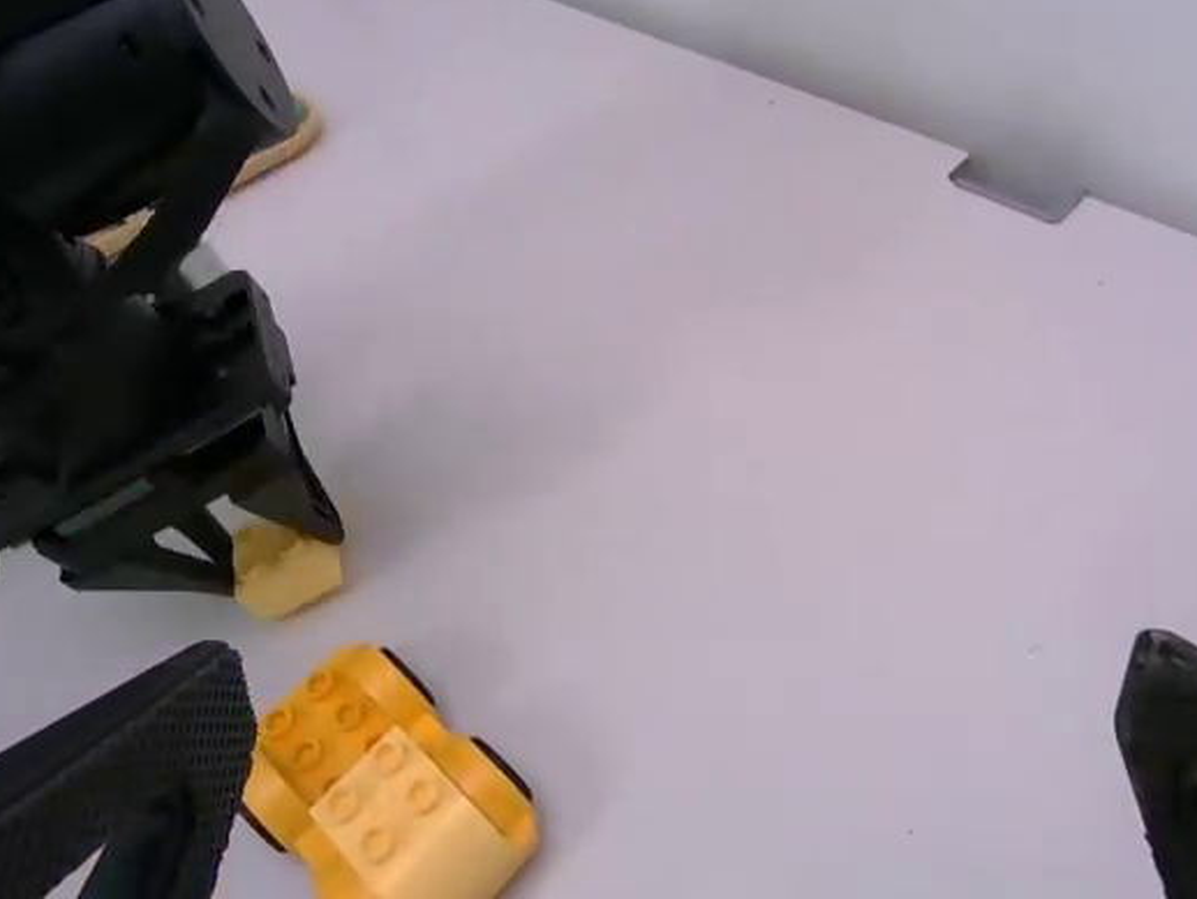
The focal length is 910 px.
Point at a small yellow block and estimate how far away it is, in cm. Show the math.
Pixel: (285, 569)
Endpoints: (234, 569), (340, 569)
Span in pixels = 340 − 234 = 106 px
Actual span ≈ 3.6 cm
Distance from the camera = focal length × actual span ÷ span in pixels = 910 × 3.6 ÷ 106 = 30.9 cm
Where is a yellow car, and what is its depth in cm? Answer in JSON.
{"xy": [398, 807], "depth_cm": 25.1}
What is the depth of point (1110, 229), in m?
0.446
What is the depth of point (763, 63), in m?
0.597
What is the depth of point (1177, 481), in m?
0.344
